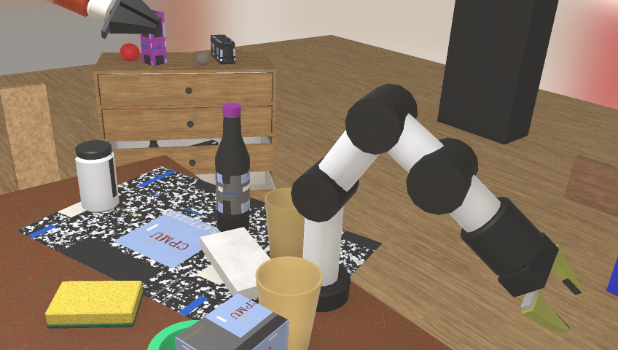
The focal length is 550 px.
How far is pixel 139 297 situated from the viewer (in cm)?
79.8

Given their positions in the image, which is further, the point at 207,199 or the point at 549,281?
the point at 549,281

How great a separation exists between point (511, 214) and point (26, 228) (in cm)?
80.8

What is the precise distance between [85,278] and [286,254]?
0.312 m

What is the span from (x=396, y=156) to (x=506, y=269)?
0.184 metres

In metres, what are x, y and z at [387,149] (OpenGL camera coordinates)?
(0.094, 0.030, -0.665)

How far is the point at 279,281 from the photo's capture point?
0.742m

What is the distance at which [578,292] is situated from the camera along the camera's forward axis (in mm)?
696

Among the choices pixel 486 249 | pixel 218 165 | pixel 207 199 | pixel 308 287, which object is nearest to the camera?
pixel 486 249

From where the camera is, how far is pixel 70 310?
747mm

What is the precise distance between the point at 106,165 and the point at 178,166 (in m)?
0.250

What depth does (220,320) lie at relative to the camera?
53.8 centimetres

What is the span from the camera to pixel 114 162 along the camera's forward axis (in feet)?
3.367

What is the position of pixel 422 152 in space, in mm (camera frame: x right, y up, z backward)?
(133, 27, -651)

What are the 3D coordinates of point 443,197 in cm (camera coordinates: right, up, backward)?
(15.5, -2.6, -63.7)

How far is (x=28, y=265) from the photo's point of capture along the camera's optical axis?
0.878m

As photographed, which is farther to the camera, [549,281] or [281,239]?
[549,281]

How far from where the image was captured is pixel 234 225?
38.75 inches

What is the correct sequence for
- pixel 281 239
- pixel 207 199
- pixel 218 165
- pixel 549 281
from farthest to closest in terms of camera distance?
pixel 549 281
pixel 207 199
pixel 218 165
pixel 281 239

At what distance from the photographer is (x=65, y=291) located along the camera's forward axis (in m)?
0.783

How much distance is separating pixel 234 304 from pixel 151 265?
0.378m

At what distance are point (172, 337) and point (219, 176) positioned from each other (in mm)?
331

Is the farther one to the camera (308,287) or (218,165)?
(218,165)
